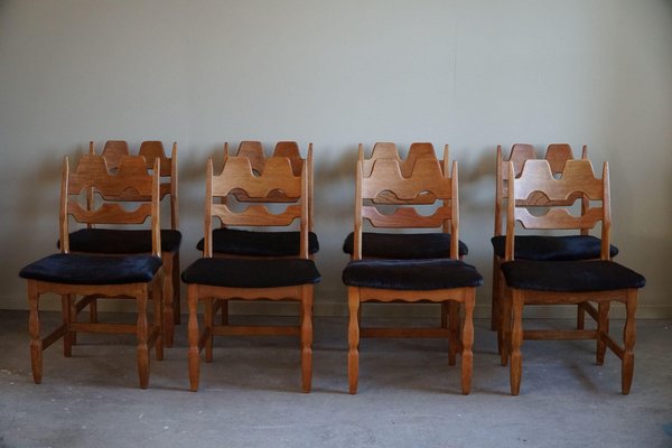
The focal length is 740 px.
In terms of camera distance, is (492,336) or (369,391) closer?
(369,391)

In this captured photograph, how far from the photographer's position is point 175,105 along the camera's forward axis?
4.68 meters

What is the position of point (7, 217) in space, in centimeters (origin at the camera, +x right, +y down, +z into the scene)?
(-214, -4, 482)

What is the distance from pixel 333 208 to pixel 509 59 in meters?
1.43

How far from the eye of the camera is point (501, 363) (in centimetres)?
395

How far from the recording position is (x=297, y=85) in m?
4.64

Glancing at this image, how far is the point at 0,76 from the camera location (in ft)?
15.5

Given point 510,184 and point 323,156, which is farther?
point 323,156

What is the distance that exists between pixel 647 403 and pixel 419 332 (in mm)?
1118

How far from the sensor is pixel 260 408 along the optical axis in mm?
3352

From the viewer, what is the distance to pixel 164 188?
177 inches

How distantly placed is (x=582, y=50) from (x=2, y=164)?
3734mm

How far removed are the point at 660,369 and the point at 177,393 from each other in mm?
2468

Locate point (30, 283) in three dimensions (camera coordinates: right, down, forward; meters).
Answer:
(-1.45, 0.28, 3.52)

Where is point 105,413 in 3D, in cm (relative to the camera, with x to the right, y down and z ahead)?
(-102, 84, 328)

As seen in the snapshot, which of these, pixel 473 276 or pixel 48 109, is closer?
pixel 473 276

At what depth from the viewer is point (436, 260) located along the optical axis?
3.72 metres

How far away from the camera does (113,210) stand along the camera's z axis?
3943 millimetres

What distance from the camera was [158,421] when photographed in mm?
3207

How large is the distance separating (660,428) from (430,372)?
1114mm

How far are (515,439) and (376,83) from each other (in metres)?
2.41
